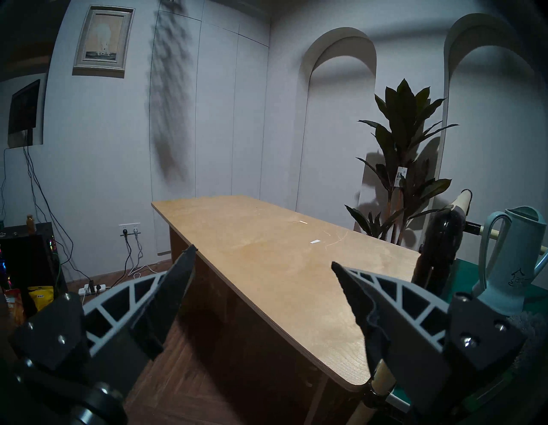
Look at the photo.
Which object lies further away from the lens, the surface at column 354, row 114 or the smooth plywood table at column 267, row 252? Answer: The farther one is the surface at column 354, row 114.
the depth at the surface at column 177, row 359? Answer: It's about 98.8 cm away.
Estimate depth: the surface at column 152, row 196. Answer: It's roughly 176.2 cm from the lens.
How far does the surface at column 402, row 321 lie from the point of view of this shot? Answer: 6.1 cm from the camera.
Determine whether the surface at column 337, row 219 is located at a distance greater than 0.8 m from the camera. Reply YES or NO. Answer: YES
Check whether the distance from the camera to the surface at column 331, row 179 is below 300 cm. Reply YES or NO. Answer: YES
